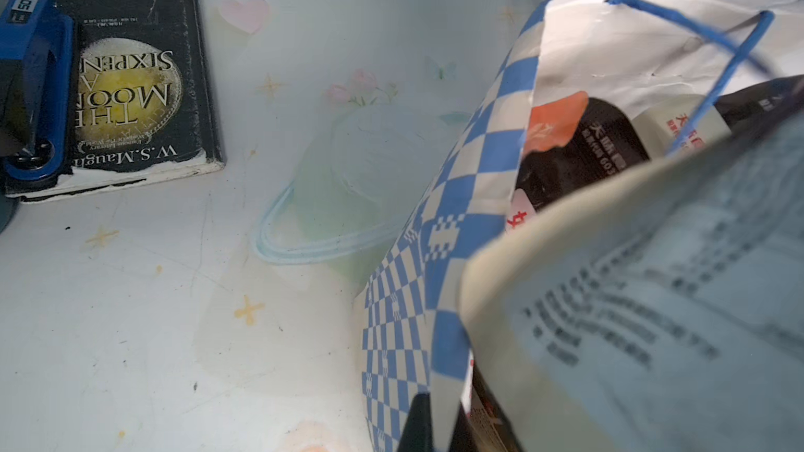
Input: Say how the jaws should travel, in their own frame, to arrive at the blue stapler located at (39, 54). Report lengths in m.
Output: 0.314 meters left, 0.060 meters up, 0.234 meters forward.
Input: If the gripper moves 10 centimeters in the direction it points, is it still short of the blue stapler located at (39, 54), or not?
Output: Yes.
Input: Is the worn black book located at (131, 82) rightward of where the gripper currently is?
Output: No.
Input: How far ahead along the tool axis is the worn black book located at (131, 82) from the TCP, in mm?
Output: 271 millimeters.
